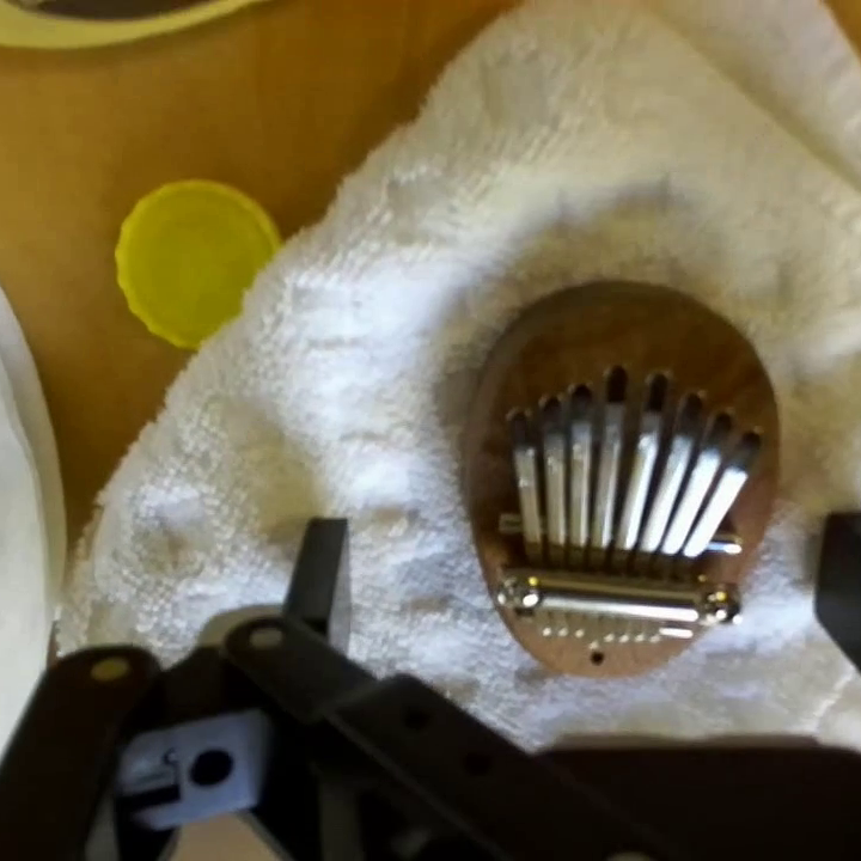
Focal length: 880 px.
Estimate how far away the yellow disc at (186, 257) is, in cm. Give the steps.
Real span ~ 3.1 cm
Edges: (145, 325), (229, 188)
Span in the image = sqrt((229 - 145)**2 + (325 - 188)**2) = 161 px
Depth = focal length * real span / span in the image = 880 * 3.1 / 161 = 16.9 cm
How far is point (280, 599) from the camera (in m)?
0.17
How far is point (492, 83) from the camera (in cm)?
13.6
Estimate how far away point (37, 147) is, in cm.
16.5
